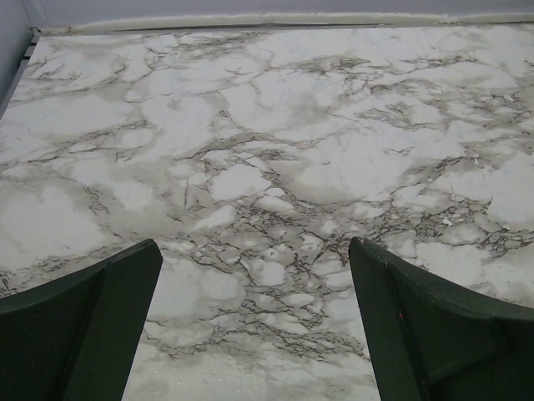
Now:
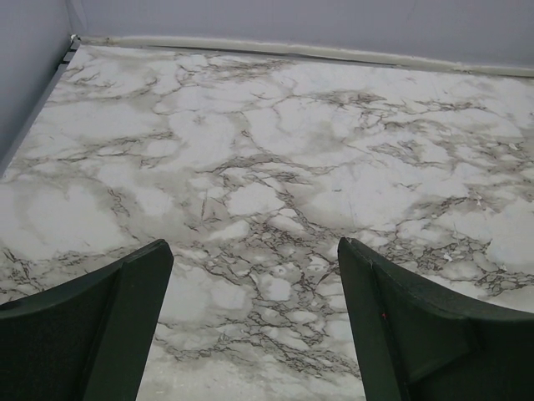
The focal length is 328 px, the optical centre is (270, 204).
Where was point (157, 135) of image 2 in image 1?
[130, 125]
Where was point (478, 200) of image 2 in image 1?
[475, 159]
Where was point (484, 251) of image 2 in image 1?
[485, 212]
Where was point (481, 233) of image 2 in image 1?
[481, 193]
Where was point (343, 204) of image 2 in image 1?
[333, 177]
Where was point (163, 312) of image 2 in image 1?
[152, 310]
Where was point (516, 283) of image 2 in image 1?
[520, 241]
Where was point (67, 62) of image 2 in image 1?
[28, 57]
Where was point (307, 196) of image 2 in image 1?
[294, 173]
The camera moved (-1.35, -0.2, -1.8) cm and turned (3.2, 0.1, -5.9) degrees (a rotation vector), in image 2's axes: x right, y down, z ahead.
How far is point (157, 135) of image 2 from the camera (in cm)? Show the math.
Match in image 1: (130, 125)
Lens distortion: small
Without the rotation = (130, 125) rotated by (-3.2, -0.1, 5.9) degrees = (139, 130)
Shift in x = 139 - 157 = -18 px
Pixels from centre = 139 - 270 = -131 px
Depth = (focal length · move right - pixels from centre · move ahead) / shift = (328 · (-1.35) - (-131) · (-1.8)) / (-18) = (-442.8 - 235.8) / (-18) = -678.6 / (-18) = 37.7 cm
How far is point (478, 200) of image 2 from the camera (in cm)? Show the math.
Match in image 1: (475, 159)
Lens distortion: small
Without the rotation = (475, 159) rotated by (-3.2, -0.1, 5.9) degrees = (476, 199)
Shift in x = 476 - 478 = -2 px, too small to triangulate
Depth by eye ≈ 36.1 cm
